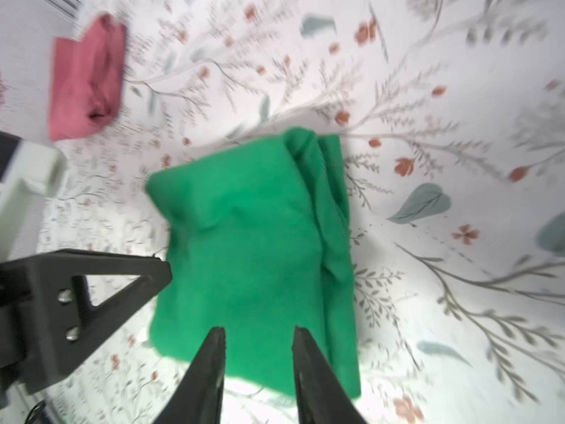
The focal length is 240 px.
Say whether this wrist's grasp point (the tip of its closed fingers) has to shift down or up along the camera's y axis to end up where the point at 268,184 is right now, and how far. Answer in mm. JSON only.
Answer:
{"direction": "up", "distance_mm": 67}

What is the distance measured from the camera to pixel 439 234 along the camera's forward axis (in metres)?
0.15

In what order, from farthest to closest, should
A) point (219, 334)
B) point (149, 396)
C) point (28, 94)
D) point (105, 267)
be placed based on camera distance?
1. point (28, 94)
2. point (149, 396)
3. point (105, 267)
4. point (219, 334)

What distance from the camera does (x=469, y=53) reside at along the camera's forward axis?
152mm

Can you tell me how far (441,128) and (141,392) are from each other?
14.56 inches

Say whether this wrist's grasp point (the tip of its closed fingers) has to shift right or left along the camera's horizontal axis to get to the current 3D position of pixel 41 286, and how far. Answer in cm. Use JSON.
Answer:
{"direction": "left", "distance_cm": 12.0}

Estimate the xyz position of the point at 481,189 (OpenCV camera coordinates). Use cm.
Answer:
(11.0, -1.2, 14.4)

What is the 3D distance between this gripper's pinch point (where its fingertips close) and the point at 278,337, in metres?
0.07

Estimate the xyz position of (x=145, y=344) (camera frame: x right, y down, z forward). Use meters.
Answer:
(-0.161, 0.145, 0.265)

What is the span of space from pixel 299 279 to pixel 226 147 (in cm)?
14.5

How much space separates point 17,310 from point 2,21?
2.175 feet

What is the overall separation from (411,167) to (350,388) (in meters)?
0.13

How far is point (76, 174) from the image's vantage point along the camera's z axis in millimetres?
394

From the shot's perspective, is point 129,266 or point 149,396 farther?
point 149,396

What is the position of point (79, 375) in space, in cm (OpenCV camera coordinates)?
(-30.3, 22.7, 32.9)

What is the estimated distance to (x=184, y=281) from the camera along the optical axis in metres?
0.19

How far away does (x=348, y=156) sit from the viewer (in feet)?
0.59

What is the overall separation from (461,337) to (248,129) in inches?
8.16

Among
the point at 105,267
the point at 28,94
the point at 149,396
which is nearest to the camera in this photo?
the point at 105,267

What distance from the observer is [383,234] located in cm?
16.5

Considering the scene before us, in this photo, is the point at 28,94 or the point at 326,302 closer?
the point at 326,302

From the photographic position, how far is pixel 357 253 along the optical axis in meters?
0.17

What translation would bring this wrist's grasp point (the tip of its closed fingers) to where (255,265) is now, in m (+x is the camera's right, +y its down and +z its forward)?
(-0.009, -0.013, 0.071)

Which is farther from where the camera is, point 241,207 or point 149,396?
point 149,396

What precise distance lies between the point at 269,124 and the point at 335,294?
142 millimetres

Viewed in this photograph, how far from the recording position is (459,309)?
0.474 feet

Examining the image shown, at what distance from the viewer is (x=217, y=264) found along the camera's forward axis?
17.6cm
